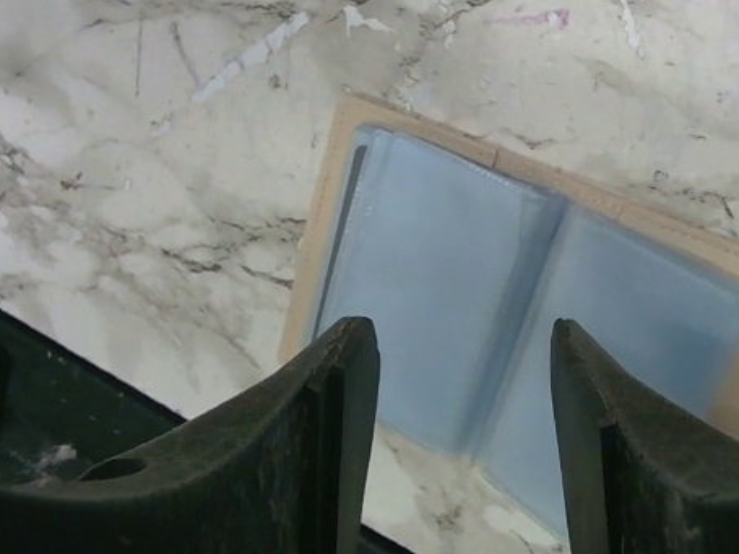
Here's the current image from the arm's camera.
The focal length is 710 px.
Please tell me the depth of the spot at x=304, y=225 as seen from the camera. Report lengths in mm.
About 258 mm

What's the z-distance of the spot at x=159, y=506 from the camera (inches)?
About 2.4 in

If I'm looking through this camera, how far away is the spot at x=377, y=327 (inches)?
About 9.3 in

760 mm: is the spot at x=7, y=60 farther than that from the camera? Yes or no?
No

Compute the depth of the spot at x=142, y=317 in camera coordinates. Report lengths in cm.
About 31.3 cm

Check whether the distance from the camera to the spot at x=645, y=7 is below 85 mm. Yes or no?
No

